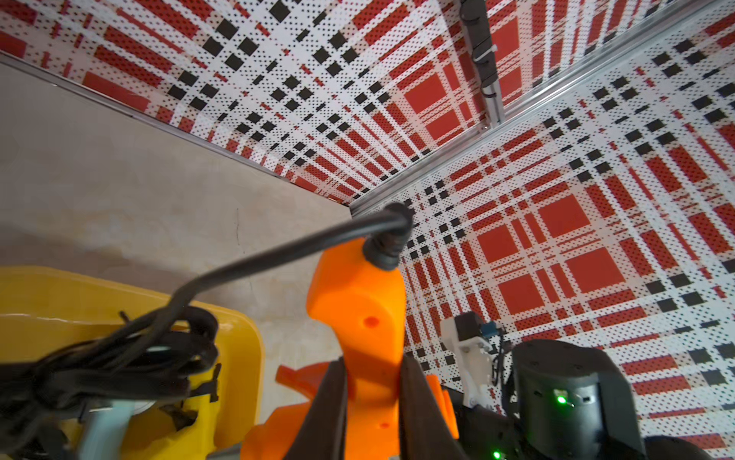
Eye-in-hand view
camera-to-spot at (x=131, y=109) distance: 379 mm.
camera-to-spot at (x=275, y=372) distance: 385 mm.
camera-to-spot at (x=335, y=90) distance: 467 mm.
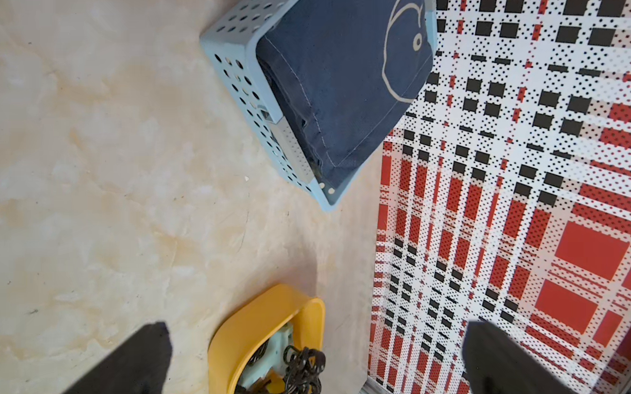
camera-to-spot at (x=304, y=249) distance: 505 mm.
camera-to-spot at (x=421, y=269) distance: 738 mm.
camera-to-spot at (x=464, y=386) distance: 796 mm.
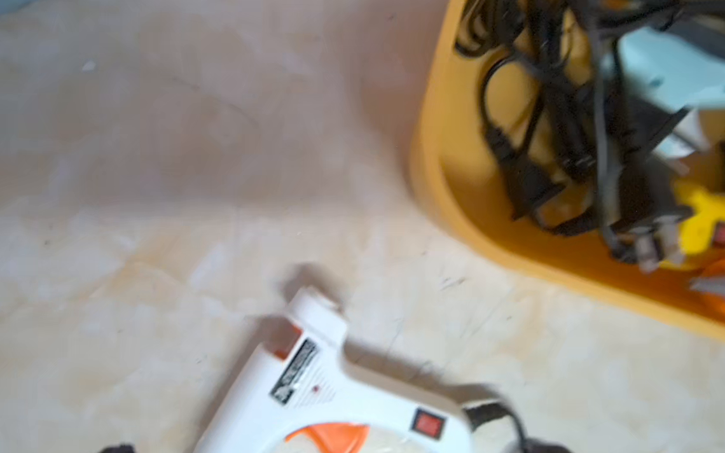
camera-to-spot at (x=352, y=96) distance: 222 mm.
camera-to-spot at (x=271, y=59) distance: 216 mm.
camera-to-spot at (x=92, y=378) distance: 197 mm.
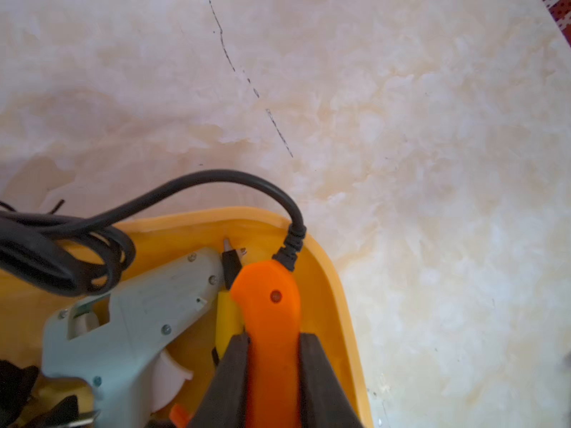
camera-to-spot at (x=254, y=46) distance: 199 mm.
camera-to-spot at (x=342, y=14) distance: 223 mm.
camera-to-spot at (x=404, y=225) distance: 199 mm.
